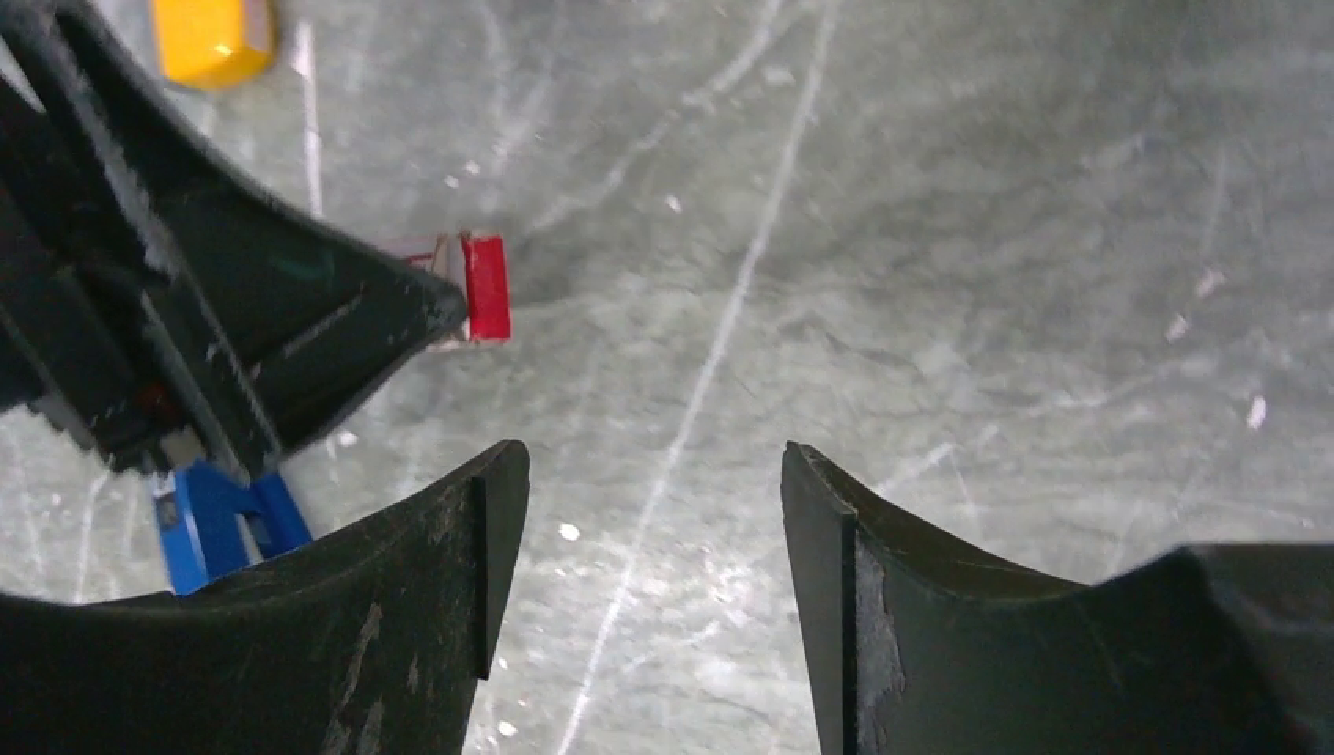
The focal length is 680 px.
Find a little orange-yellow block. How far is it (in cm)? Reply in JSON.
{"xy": [213, 35], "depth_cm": 27.3}
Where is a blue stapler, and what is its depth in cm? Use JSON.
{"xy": [221, 527], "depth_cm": 28.2}
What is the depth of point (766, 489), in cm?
24.1
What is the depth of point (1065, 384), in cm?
20.9
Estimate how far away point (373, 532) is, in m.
0.095
